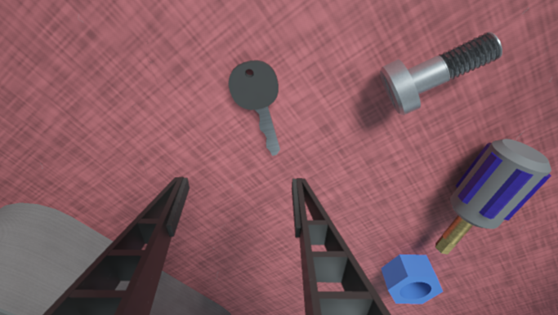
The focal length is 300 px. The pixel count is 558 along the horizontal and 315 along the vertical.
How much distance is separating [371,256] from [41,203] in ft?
0.71

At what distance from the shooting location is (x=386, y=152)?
16.1 centimetres

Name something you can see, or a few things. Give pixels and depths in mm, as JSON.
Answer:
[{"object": "nut", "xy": [411, 272], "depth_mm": 198}, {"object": "bolt", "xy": [436, 71], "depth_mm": 118}, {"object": "screwdriver", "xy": [494, 188], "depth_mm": 146}, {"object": "key", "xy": [256, 95], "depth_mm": 138}]

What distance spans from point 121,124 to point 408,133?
0.15 metres

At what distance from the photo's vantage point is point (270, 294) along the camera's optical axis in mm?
240

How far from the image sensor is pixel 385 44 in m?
0.13

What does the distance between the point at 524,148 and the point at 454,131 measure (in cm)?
3.1

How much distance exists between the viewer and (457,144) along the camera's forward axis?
15.8cm

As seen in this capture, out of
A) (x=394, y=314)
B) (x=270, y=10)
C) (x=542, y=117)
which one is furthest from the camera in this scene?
(x=394, y=314)

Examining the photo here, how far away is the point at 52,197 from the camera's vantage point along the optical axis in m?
0.18

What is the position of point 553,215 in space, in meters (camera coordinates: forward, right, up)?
(0.188, 0.168, -0.036)

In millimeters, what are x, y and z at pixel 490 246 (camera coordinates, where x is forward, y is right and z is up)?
(205, 142, -59)

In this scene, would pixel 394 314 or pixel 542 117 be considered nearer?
pixel 542 117

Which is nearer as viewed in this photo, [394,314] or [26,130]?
[26,130]

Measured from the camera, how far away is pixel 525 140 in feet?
0.51

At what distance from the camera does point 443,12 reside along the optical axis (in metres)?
0.12

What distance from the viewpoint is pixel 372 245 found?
20.5 centimetres

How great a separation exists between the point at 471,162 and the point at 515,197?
0.03 m
